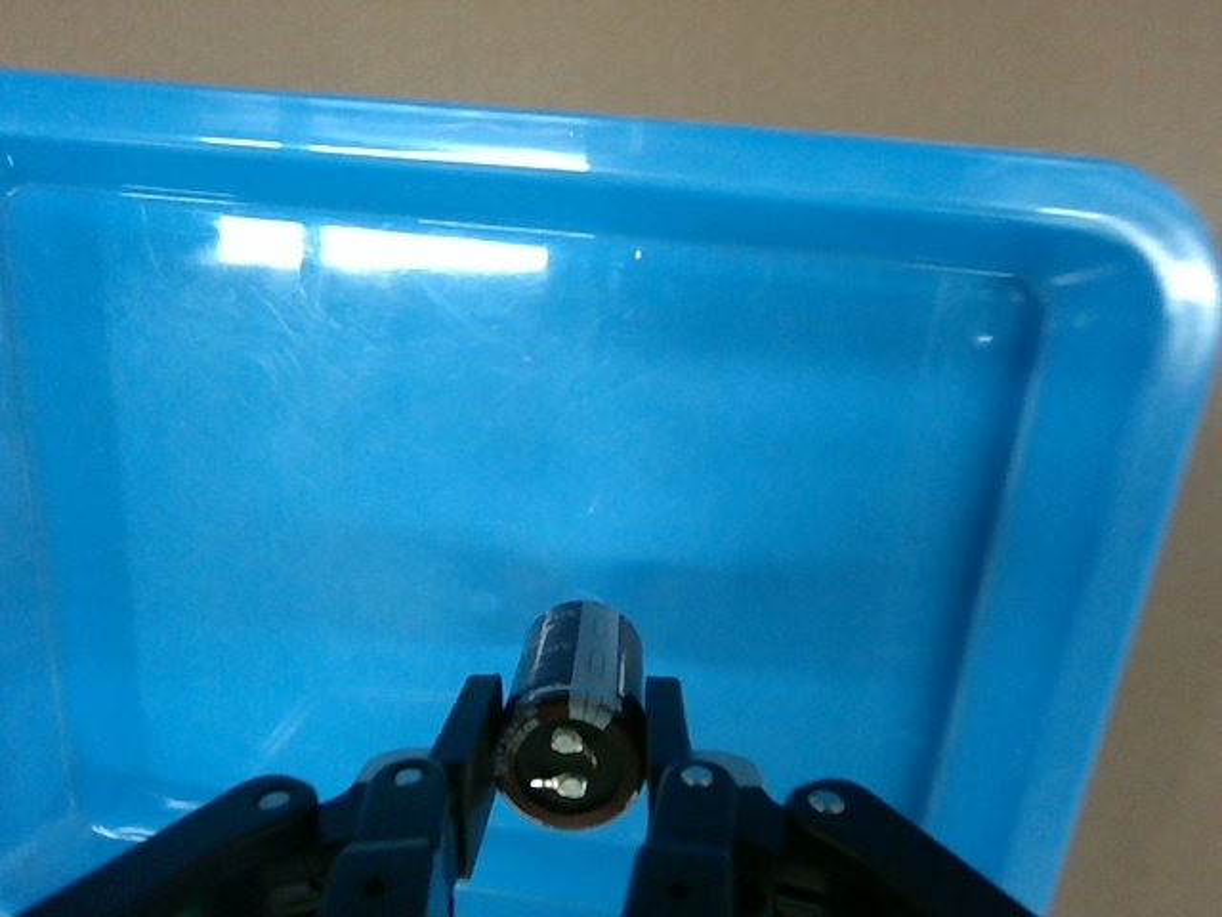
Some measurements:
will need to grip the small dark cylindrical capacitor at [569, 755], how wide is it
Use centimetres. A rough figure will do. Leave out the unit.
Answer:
3
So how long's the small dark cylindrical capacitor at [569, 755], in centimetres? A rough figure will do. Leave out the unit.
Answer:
5
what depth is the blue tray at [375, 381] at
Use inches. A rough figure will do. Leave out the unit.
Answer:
8
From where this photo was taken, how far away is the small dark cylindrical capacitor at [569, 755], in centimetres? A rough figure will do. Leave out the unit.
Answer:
14
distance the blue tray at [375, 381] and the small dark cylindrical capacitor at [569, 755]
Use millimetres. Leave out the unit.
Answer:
120
